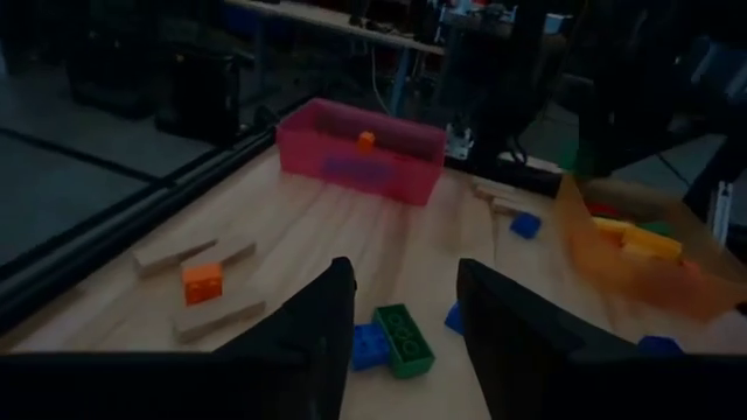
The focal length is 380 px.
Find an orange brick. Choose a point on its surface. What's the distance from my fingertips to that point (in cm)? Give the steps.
Where the fingertips would meet: at (411, 279), depth ≈ 11.0 cm
Orange brick: at (201, 278), depth ≈ 33.5 cm
Forward = object depth - fingertip depth = 33.5 - 11.0 = 22.5 cm
Right of the fingertips ≈ -16.6 cm
Down from the fingertips ≈ 3.9 cm
Distance = √(forward² + right² + down²) = √(22.5² + (-16.6)² + 3.9²) = 28.2 cm
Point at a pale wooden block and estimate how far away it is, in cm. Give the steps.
Pixel: (235, 249)
Edges: (189, 258), (254, 245)
Span in pixels = √((254 - 189)² + (258 - 245)²) = 66 px
Actual span ≈ 6.5 cm
Depth = focal length × actual span / span in pixels = 380 × 6.5 / 66 = 37.4 cm
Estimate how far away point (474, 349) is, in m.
0.094
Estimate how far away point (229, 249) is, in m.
0.398
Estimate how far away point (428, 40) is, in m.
2.582
